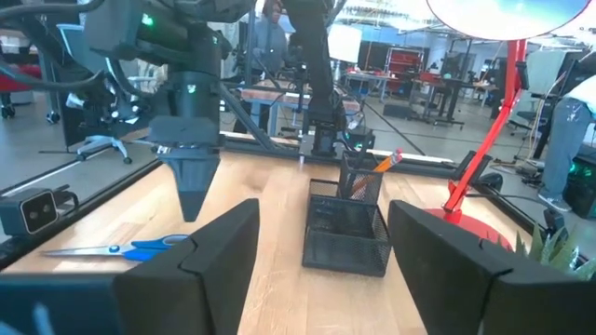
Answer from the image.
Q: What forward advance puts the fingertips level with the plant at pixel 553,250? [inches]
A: about 5.2 inches
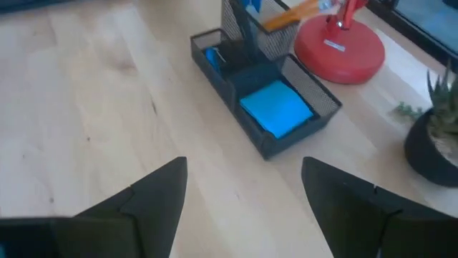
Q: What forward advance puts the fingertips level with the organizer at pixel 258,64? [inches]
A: about 8.5 inches
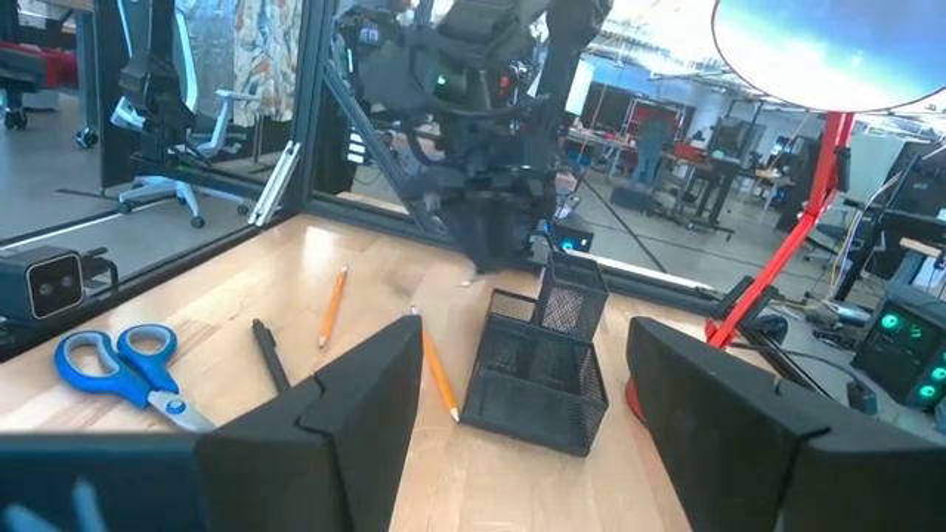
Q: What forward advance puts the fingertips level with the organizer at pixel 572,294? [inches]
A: about 13.3 inches
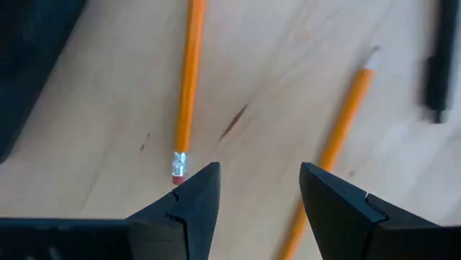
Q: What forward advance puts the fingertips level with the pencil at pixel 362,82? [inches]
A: about 1.6 inches
